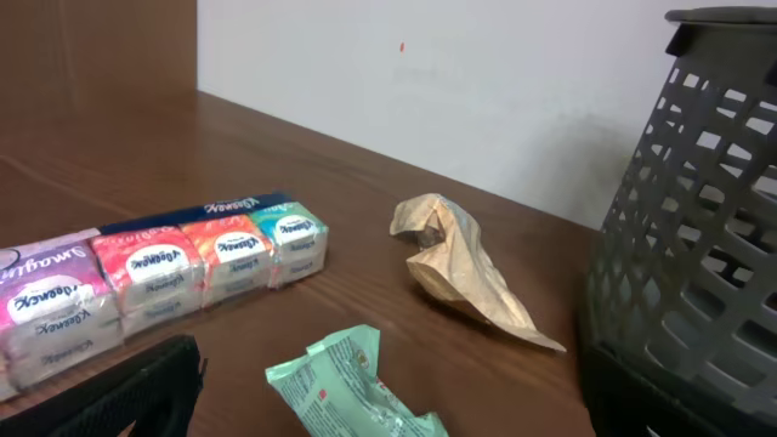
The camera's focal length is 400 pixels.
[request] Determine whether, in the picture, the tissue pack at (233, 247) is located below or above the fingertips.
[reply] The tissue pack at (233, 247) appears above the fingertips in the picture.
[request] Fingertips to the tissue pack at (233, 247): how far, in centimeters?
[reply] The gap is 23.1 cm.
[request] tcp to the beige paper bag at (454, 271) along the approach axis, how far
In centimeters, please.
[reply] 21.7 cm or so.
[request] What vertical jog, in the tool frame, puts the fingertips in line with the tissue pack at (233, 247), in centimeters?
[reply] Move the gripper 7.6 cm down.
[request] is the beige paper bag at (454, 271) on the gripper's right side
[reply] yes
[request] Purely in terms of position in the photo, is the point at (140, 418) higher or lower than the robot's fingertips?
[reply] In the photo, the point at (140, 418) appears lower than the robot's fingertips.
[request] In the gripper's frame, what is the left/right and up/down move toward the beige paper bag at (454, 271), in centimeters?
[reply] Shift 5.5 cm right and 11.9 cm down.
